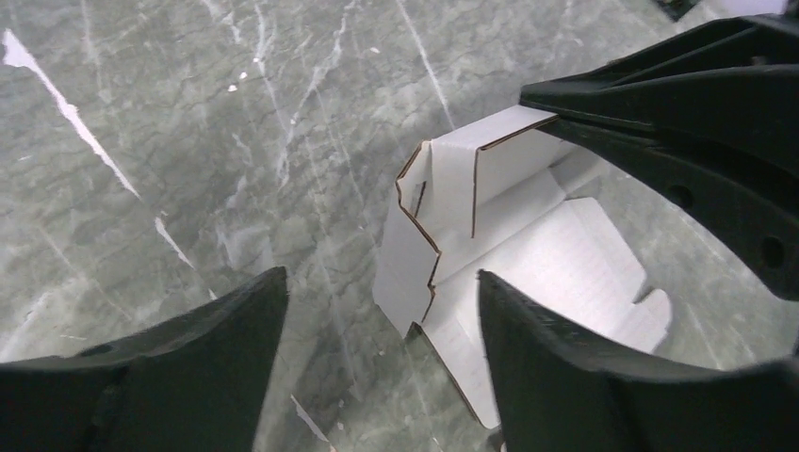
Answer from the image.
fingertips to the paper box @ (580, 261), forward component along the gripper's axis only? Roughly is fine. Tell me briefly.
Around 0.07 m forward.
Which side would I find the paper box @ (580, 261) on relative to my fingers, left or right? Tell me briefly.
Right!
